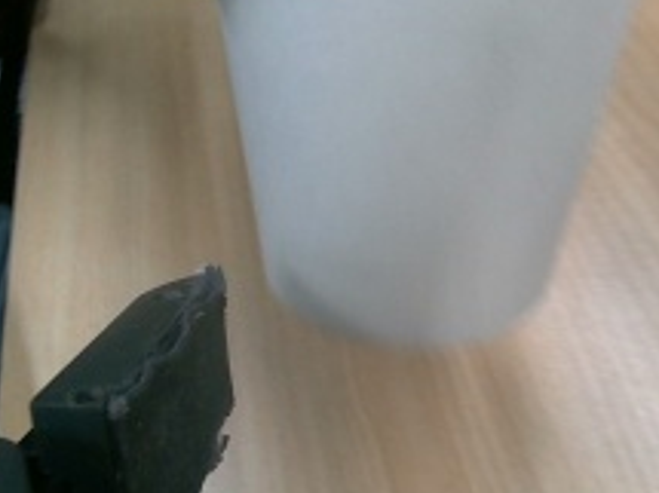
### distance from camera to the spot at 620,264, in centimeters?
around 19.6 centimeters

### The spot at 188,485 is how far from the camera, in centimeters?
around 8.1 centimeters

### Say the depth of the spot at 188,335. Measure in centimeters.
around 8.1 centimeters

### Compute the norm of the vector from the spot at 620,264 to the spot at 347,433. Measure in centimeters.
around 9.7 centimeters

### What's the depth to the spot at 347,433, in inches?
around 7.4 inches

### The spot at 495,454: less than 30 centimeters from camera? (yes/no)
yes

